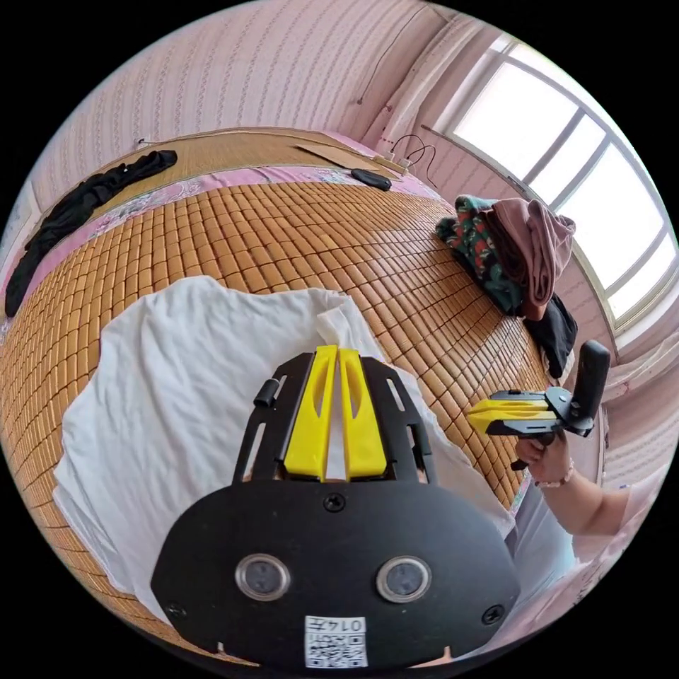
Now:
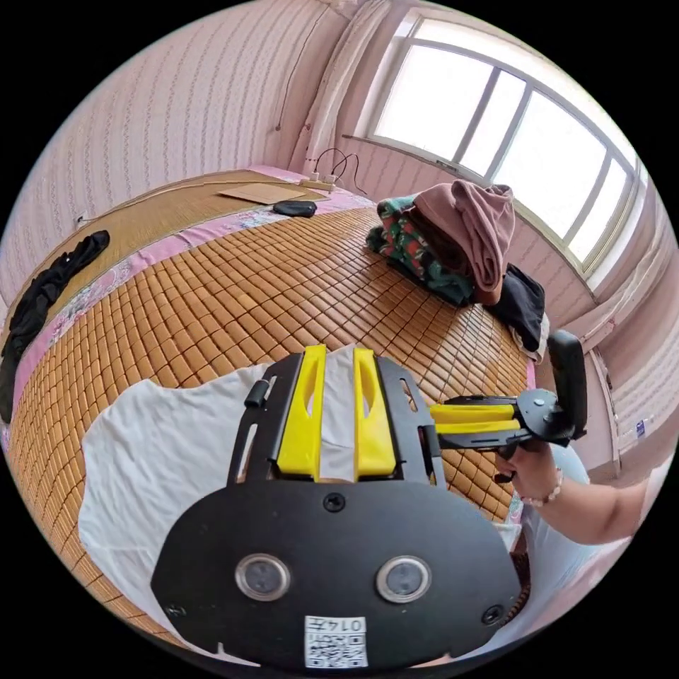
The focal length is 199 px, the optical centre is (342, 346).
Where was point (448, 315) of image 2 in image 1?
[495, 317]
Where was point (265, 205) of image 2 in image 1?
[343, 168]
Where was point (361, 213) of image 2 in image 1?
[429, 203]
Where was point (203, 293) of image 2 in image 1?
[283, 223]
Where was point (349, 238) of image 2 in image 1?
[420, 221]
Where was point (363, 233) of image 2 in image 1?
[432, 220]
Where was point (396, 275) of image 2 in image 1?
[457, 267]
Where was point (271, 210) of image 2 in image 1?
[349, 174]
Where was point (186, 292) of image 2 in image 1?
[265, 217]
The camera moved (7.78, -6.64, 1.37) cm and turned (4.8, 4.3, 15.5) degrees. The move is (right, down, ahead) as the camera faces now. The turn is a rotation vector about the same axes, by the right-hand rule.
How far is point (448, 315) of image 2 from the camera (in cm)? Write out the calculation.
In image 1: (495, 317)
Lens distortion: too large to triangulate
Depth by eye ≈ 48.5 cm
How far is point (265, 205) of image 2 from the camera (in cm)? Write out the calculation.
In image 1: (343, 168)
Lens distortion: too large to triangulate
Depth by eye ≈ 63.6 cm
